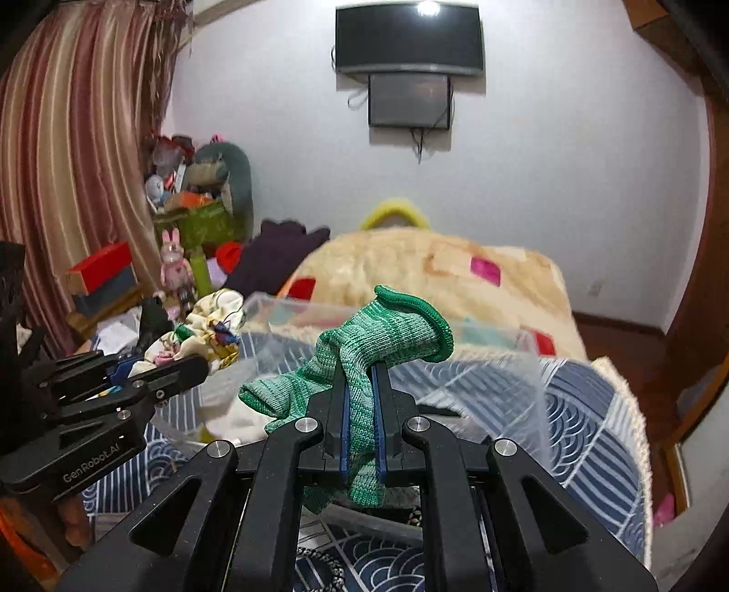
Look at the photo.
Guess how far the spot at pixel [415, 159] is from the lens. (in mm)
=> 1265 mm
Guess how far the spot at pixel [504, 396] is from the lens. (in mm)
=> 223 mm
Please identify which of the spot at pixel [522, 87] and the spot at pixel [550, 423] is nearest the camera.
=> The spot at pixel [550, 423]
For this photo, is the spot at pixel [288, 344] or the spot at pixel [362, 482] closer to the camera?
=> The spot at pixel [362, 482]
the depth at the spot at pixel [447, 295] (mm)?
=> 553 mm
